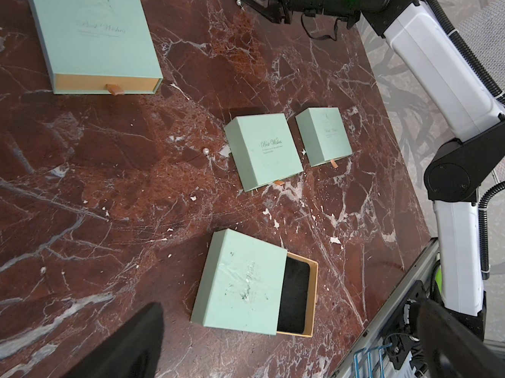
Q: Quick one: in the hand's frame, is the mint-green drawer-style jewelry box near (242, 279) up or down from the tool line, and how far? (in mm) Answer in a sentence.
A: Move 140 millimeters down.
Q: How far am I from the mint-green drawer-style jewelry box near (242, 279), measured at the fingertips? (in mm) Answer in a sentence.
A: That's about 205 millimeters.
